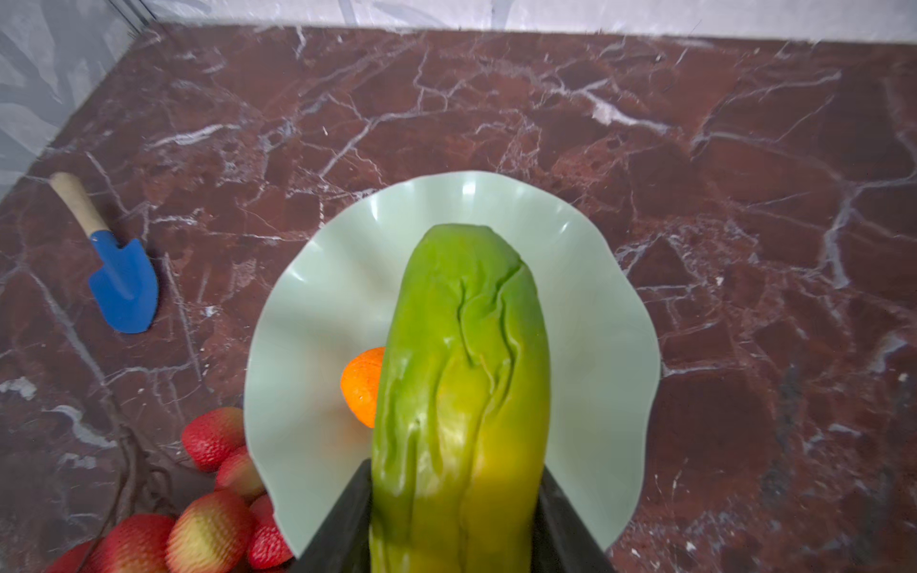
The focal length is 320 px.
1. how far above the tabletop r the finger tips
133 mm.
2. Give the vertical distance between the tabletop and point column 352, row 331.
19 mm.
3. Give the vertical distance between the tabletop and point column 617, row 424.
59 mm.
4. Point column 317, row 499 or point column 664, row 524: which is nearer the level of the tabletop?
Point column 664, row 524.
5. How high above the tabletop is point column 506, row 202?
57 mm.
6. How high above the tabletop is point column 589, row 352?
40 mm.
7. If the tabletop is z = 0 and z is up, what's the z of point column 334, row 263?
52 mm.
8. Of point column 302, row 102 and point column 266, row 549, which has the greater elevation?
Point column 266, row 549.
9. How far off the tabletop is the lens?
238 mm.
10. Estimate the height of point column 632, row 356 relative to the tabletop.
56 mm.
